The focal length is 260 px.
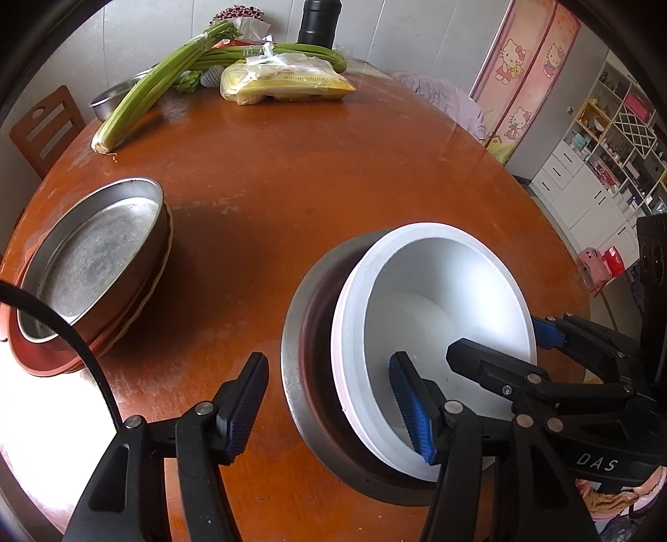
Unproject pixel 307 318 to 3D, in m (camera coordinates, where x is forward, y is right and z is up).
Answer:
(0.106, -0.010, -0.011)

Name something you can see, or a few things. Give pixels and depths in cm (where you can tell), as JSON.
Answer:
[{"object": "cream fluted dish", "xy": [167, 249], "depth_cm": 12.9}, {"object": "small steel bowl", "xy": [112, 97]}, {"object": "white bowl", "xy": [438, 292], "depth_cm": 13.5}, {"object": "steel pan", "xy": [91, 259]}, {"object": "orange plate", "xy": [37, 358]}, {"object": "wide steel bowl", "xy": [291, 375], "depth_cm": 9.5}]

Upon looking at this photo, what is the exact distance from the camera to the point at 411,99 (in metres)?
0.46

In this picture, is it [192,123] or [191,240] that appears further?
[192,123]

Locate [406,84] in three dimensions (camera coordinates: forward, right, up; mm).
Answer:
(877, 356, 980)

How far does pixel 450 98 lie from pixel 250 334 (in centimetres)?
144.0

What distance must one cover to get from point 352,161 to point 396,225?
9.7 centimetres

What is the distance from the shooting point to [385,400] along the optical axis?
4.53 inches

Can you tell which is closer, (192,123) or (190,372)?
(190,372)

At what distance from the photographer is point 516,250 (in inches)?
9.31

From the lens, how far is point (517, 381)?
0.274ft

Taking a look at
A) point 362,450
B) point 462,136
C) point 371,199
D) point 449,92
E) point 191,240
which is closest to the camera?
point 362,450

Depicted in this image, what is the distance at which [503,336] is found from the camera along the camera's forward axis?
11.3cm

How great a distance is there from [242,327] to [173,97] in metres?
0.50

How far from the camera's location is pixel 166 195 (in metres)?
0.19

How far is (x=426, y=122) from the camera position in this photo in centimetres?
37.9

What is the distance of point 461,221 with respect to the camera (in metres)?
0.23

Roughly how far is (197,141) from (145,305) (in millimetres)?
215
